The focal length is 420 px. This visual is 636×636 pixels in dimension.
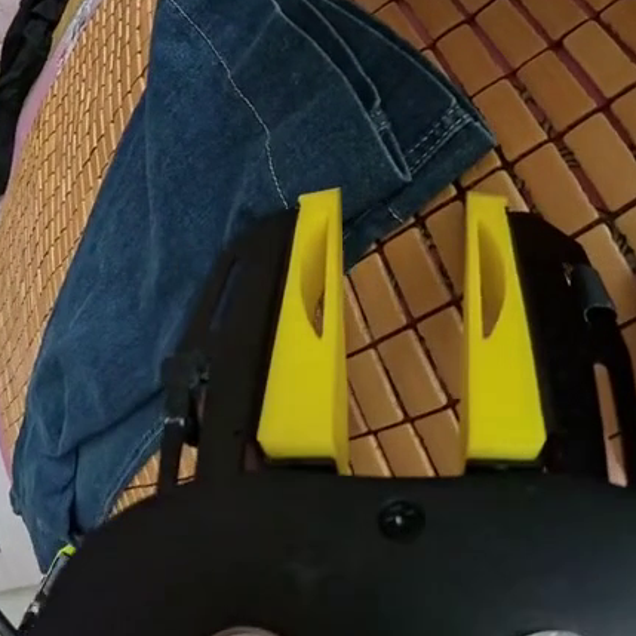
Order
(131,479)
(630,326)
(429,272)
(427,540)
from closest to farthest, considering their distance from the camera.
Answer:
(427,540) → (630,326) → (429,272) → (131,479)

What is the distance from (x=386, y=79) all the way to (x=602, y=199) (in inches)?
4.47

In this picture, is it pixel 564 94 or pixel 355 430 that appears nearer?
pixel 564 94

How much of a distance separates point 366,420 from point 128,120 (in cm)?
34.6

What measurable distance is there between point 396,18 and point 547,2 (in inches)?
3.14

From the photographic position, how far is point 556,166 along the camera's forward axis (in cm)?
13.5

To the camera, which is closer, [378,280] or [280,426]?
[280,426]

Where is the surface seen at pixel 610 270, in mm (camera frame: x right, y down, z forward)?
(106, -12, 128)

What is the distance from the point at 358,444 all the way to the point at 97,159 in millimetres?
401

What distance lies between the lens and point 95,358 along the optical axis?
0.378 meters

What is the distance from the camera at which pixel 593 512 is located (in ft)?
0.152

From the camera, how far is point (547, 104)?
0.133 metres

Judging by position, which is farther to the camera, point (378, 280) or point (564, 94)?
point (378, 280)

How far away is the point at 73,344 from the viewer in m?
0.408

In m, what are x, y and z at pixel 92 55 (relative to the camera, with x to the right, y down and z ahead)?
(-0.326, -0.321, 0.453)

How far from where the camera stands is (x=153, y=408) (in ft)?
1.079

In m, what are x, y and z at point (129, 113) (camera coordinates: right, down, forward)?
(-0.193, -0.183, 0.357)

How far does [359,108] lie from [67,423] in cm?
44.1

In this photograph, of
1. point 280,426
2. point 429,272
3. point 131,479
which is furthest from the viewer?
point 131,479

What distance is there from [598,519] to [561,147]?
14.0cm

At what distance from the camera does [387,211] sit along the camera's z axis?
0.183m

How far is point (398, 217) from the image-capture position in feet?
0.594

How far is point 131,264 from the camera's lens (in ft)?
1.119
